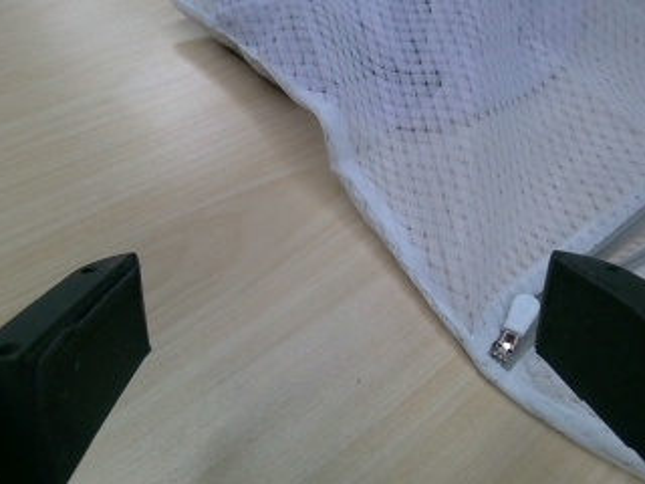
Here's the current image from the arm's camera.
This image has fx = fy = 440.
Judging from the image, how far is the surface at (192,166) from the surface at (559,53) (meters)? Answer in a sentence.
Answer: Between the surface at (192,166) and the surface at (559,53), the distance is 0.231 m.
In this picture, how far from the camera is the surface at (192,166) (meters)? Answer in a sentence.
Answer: The surface at (192,166) is at a depth of 0.221 m.
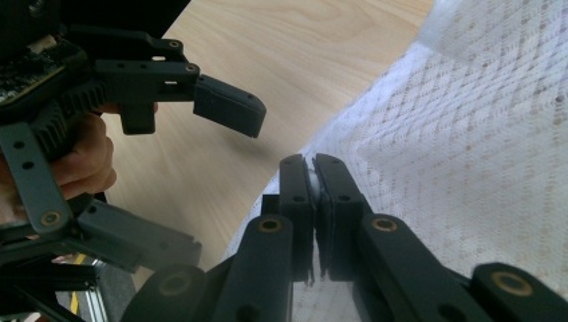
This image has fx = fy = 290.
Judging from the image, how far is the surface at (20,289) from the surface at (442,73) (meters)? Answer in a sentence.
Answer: Between the surface at (20,289) and the surface at (442,73), the distance is 1.483 m.
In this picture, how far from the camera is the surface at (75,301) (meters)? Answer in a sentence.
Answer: The surface at (75,301) is at a depth of 1.283 m.
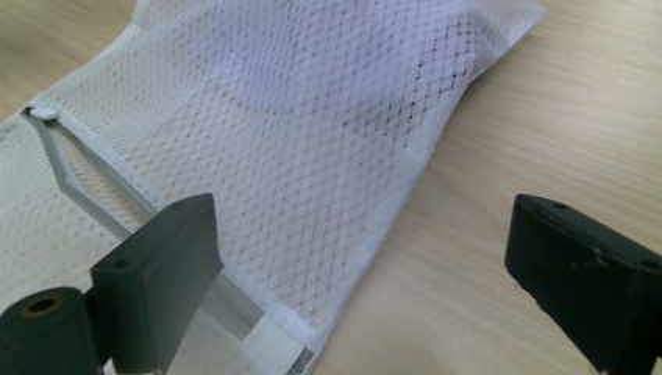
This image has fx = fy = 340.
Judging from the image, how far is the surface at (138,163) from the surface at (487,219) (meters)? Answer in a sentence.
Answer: Between the surface at (138,163) and the surface at (487,219), the distance is 0.218 m.
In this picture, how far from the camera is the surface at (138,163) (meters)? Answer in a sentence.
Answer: The surface at (138,163) is at a depth of 0.218 m.
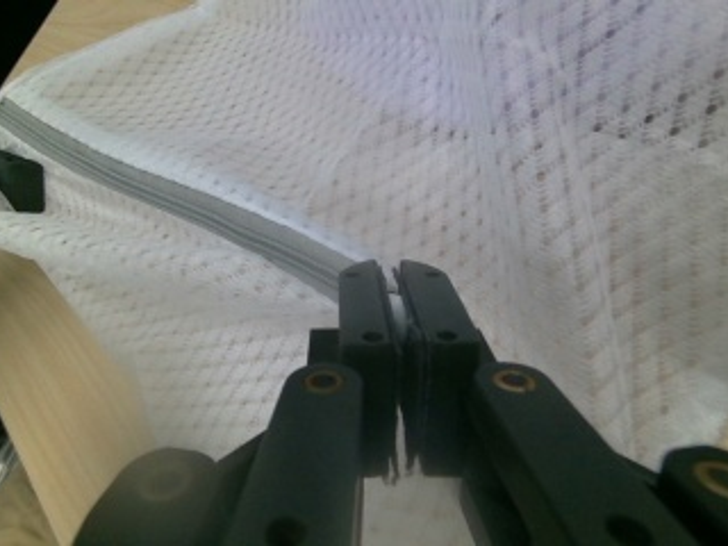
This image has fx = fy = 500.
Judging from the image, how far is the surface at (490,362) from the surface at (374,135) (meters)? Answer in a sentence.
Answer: Between the surface at (490,362) and the surface at (374,135), the distance is 0.143 m.
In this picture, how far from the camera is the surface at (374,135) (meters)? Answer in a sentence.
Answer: The surface at (374,135) is at a depth of 0.198 m.
